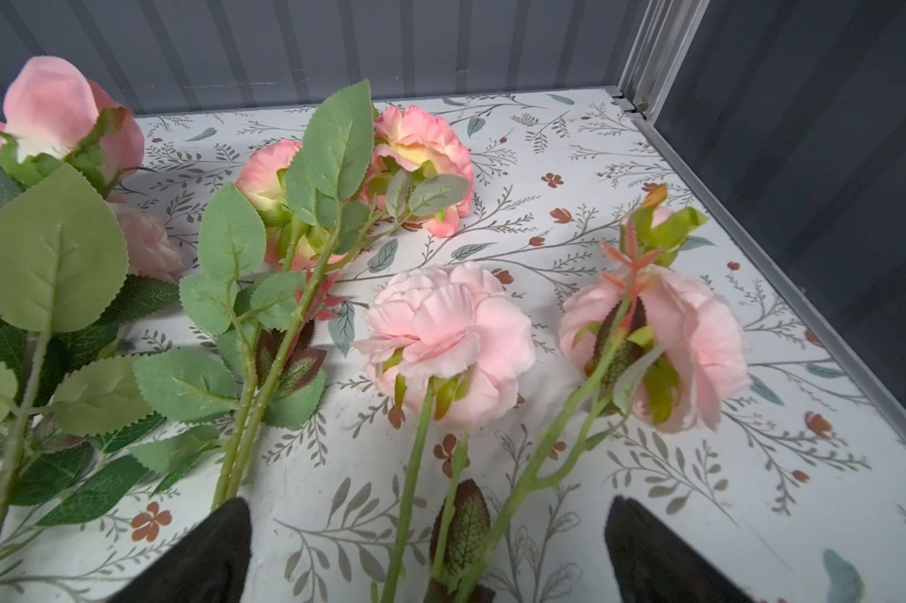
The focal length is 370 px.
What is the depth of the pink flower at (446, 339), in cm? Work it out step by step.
Real size: about 6.8 cm
Edges: (375, 297), (516, 380)
Size in the image = sqrt((516 - 375)^2 + (380 - 297)^2) = 164 px
Distance from the camera = focal length * real size / size in the image = 370 * 6.8 / 164 = 15.3 cm
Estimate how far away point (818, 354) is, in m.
0.199
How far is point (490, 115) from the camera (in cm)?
35.2
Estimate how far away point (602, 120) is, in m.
0.345
